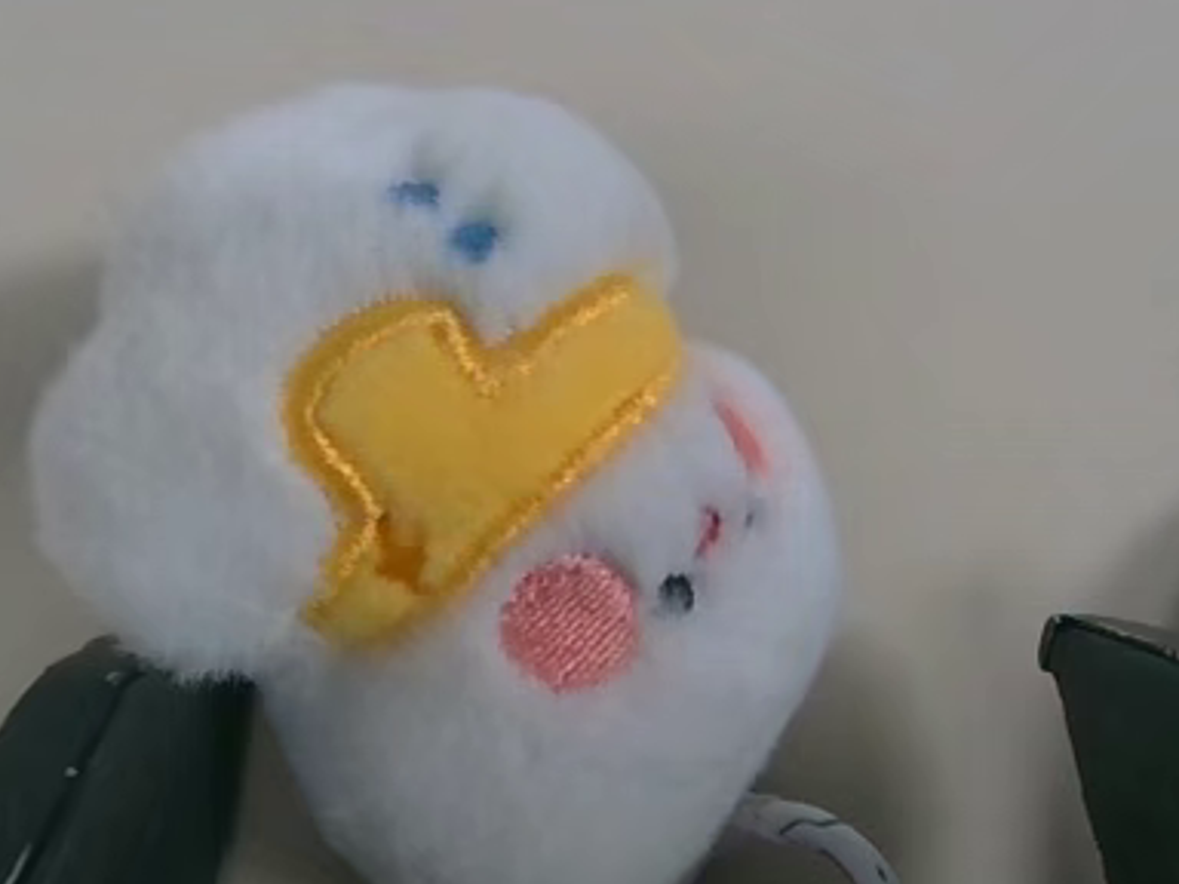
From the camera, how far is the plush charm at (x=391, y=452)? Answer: Estimated at 8.0cm.
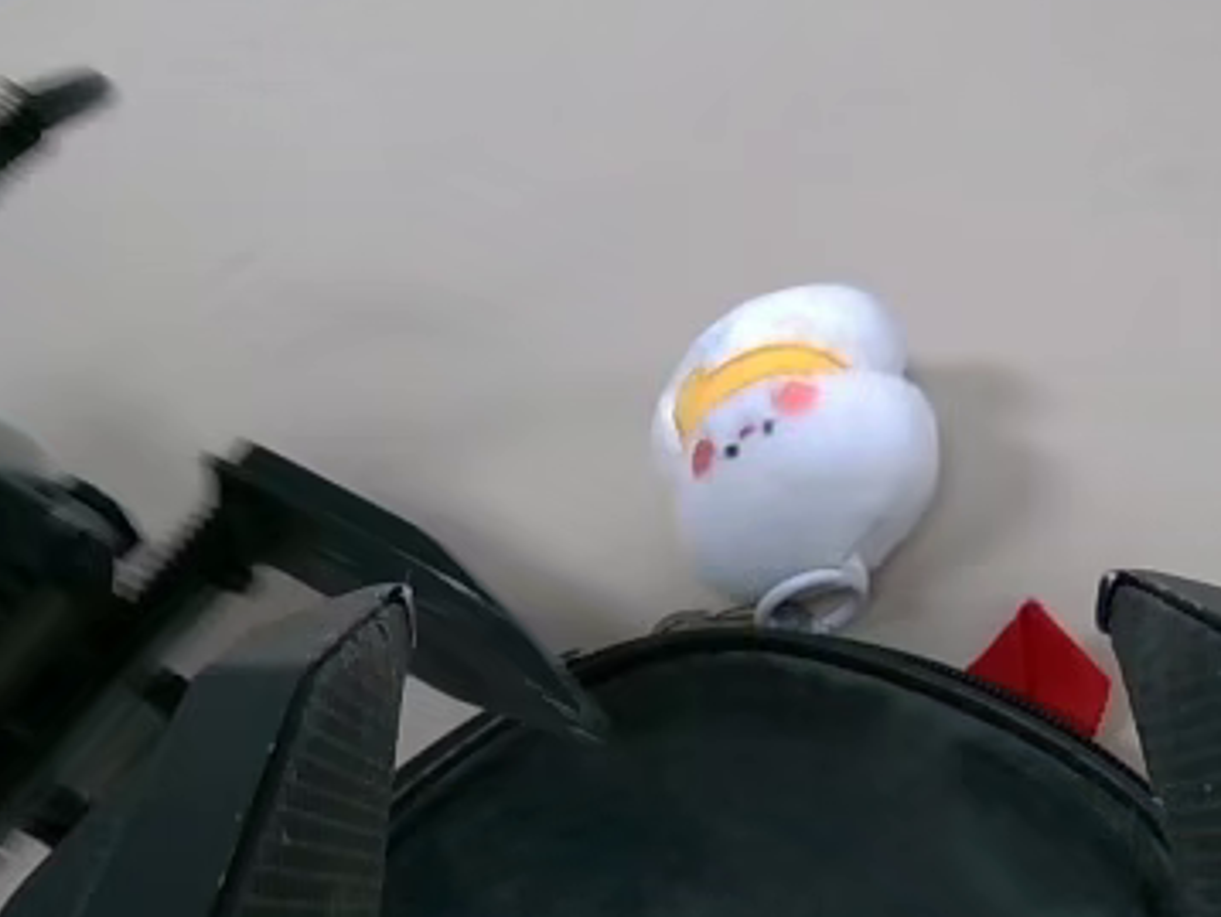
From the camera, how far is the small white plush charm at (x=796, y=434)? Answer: Estimated at 25.5cm.
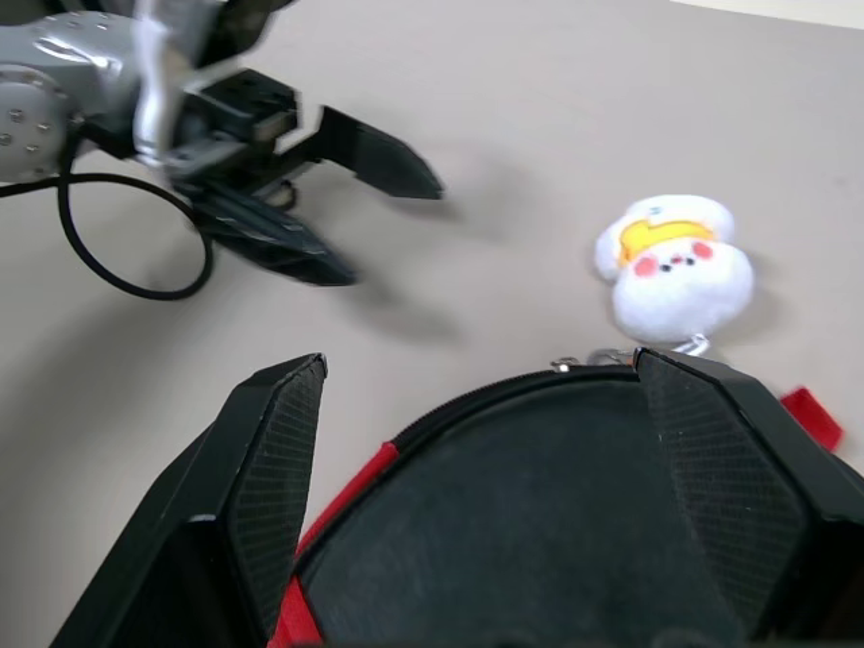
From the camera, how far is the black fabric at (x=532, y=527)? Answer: Estimated at 18.1cm.
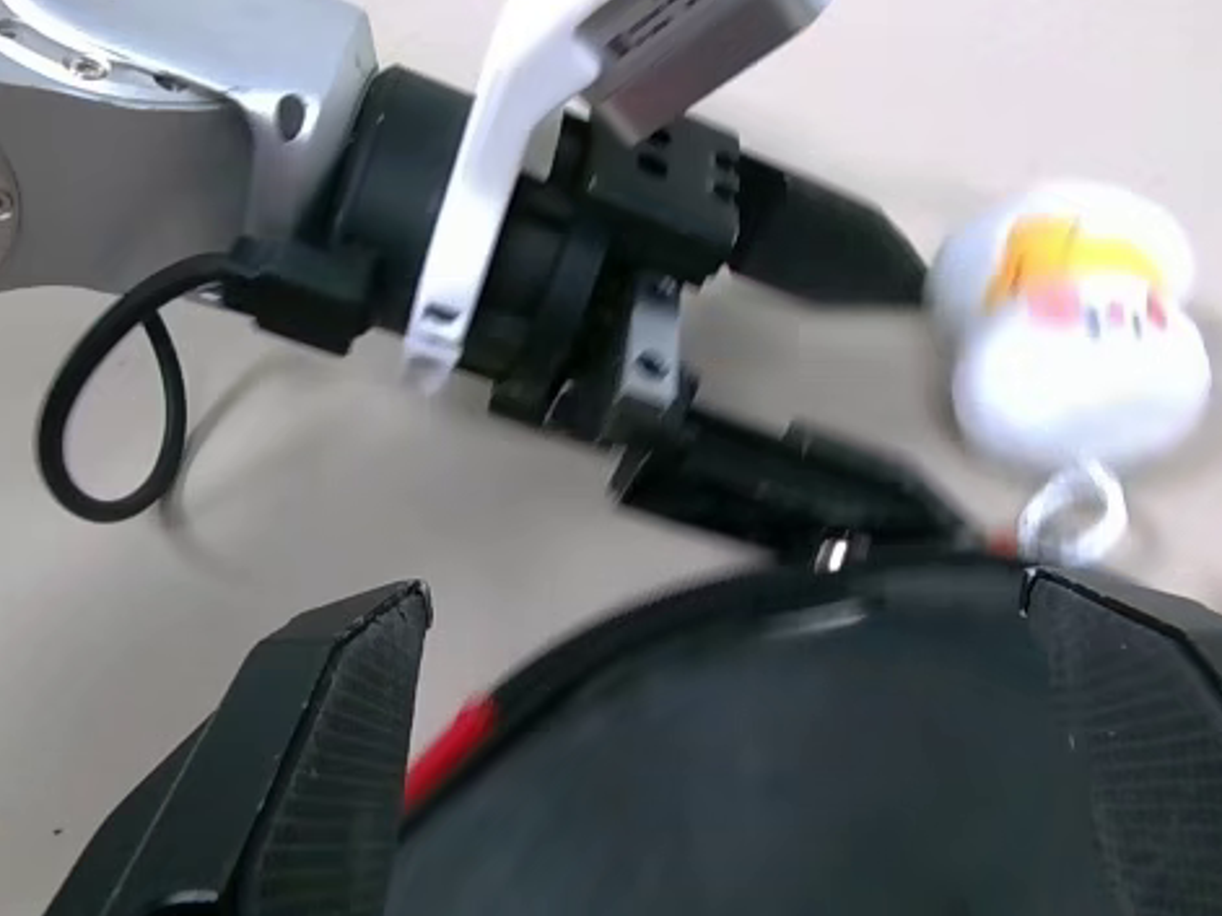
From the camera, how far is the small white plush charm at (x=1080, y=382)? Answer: Estimated at 21.2cm.
